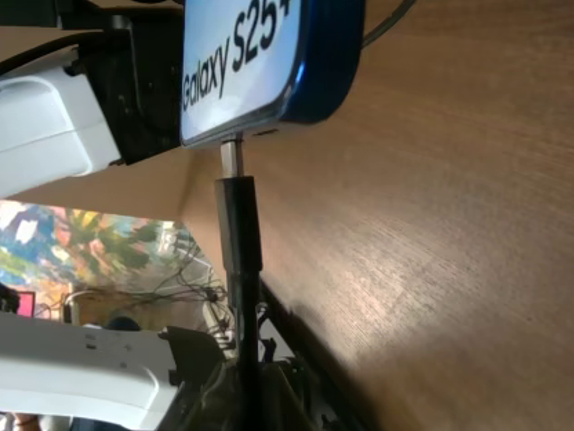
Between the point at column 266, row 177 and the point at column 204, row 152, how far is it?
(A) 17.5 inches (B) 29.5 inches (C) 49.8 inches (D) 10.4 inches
D

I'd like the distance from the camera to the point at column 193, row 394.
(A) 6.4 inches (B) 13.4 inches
B

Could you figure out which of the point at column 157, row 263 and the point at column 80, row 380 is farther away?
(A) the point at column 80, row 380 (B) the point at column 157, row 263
B

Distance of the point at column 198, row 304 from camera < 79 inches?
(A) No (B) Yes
A

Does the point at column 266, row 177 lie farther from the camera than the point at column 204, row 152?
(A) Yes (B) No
B

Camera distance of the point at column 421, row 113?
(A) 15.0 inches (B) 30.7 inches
A

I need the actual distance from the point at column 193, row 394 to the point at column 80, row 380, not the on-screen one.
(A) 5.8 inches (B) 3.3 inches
B

